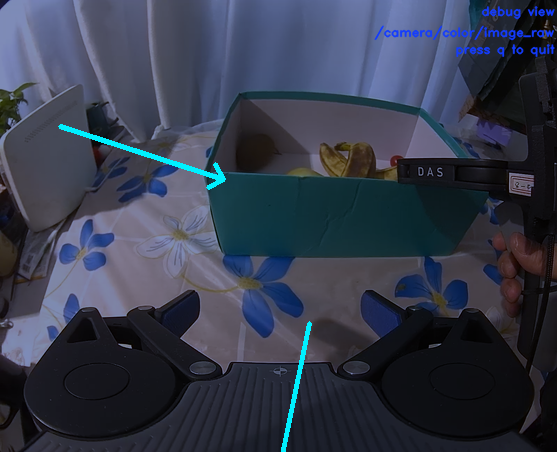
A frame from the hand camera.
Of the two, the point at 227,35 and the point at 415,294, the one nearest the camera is the point at 415,294.
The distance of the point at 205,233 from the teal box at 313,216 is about 14 cm.
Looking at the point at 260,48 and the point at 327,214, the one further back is the point at 260,48.
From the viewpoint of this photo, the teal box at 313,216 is 23 cm away.
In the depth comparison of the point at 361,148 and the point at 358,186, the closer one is the point at 358,186.
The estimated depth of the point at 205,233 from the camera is 30 cm.
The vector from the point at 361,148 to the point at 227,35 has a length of 34 cm.
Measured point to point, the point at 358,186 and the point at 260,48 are 41 cm apart.
